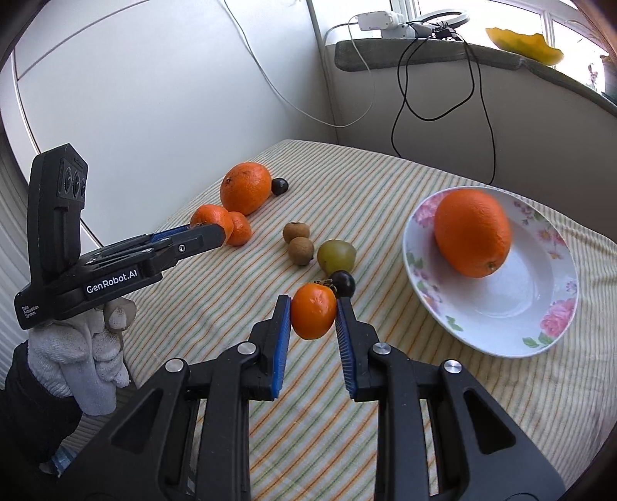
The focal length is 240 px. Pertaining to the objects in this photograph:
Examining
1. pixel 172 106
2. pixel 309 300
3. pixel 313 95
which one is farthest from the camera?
pixel 313 95

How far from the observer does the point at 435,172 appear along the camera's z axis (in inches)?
11.16

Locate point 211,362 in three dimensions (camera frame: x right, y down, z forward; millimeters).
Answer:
(-35, 42, 72)

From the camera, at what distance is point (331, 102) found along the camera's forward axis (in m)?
0.546

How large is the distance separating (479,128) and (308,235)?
0.422 m

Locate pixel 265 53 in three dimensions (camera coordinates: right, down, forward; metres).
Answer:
(-0.092, -0.388, 0.360)

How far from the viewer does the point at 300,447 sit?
112 mm

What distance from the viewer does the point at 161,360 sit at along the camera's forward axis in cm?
17.3

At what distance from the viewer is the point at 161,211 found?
13.72 inches

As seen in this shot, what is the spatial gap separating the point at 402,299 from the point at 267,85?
1.517ft

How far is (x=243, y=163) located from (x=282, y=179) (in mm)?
58

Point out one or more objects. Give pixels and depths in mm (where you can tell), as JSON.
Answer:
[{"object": "green plum", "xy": [336, 255], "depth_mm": 194}, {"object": "floral white bowl", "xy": [540, 308]}, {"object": "dark plum", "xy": [344, 282], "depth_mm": 180}]

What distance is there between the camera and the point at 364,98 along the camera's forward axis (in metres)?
0.475

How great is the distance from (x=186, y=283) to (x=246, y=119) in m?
0.332

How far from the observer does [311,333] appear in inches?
4.34

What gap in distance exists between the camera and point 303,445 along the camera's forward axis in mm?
113

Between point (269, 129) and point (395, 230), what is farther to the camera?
point (269, 129)

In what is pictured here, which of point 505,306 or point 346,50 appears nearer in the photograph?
point 505,306
